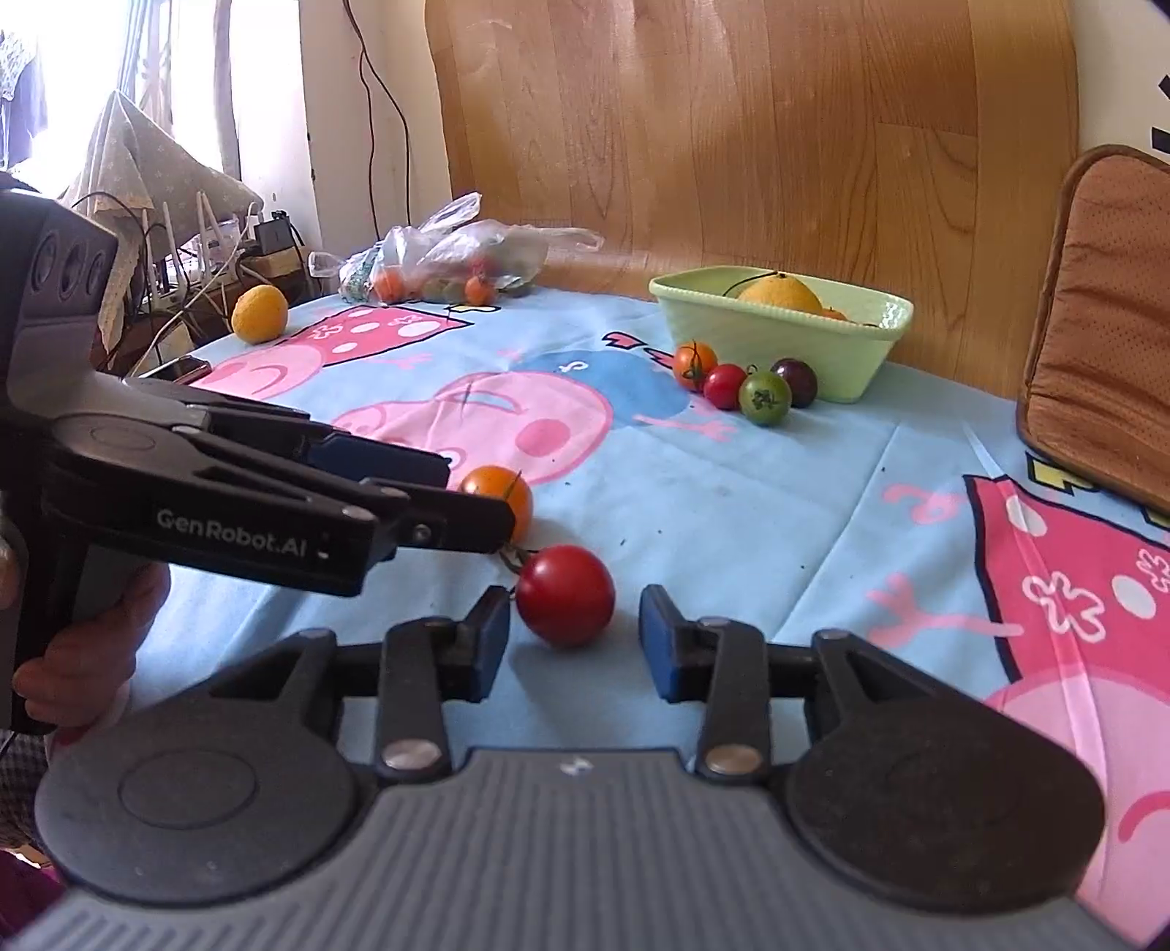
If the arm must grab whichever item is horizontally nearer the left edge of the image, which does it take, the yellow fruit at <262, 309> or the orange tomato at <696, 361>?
The yellow fruit.
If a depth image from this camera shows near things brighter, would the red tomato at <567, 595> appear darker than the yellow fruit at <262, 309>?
No.
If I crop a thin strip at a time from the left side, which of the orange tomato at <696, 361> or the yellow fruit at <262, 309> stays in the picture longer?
The orange tomato.
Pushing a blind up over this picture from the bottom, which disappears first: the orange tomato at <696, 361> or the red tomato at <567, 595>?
The red tomato.
